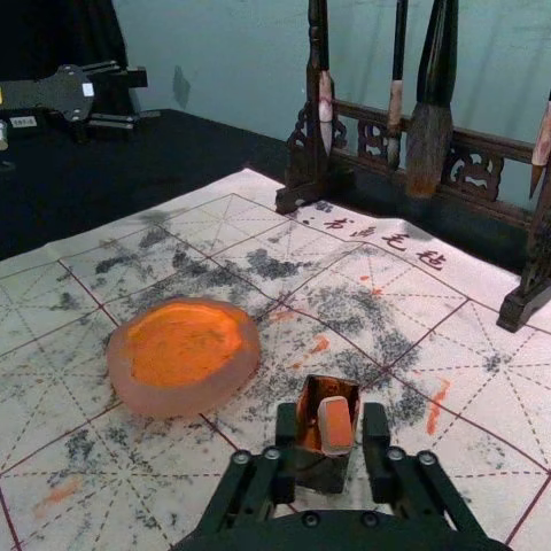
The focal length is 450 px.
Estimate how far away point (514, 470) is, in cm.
21.7
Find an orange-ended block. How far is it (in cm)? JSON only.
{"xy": [335, 426], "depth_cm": 15.6}
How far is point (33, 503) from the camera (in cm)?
21.7
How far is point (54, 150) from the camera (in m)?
0.67
